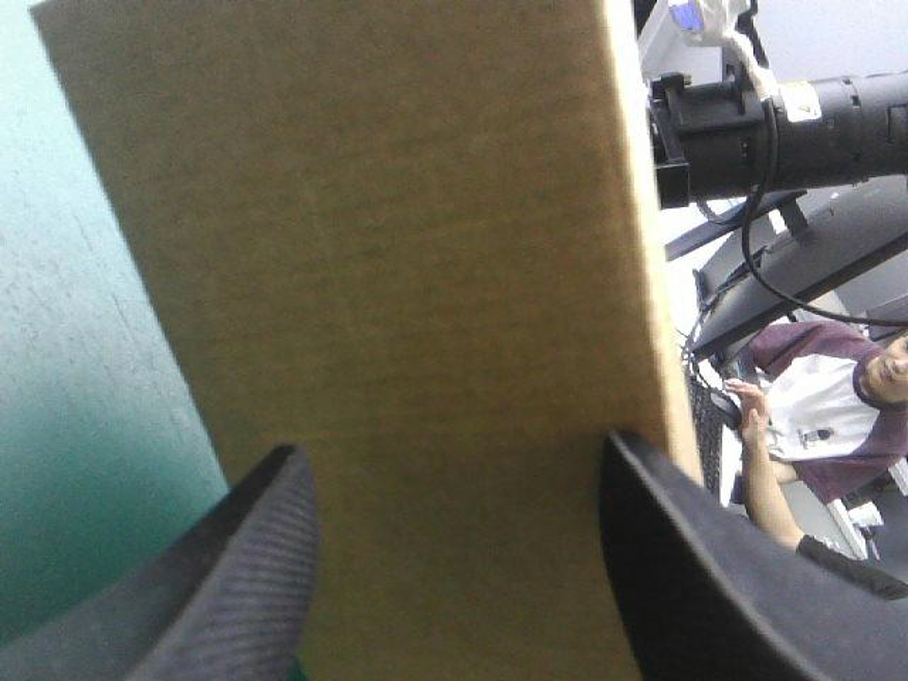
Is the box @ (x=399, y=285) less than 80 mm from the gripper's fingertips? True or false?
True
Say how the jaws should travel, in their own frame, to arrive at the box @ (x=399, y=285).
10 mm to the left; 32 mm up; 14 mm forward
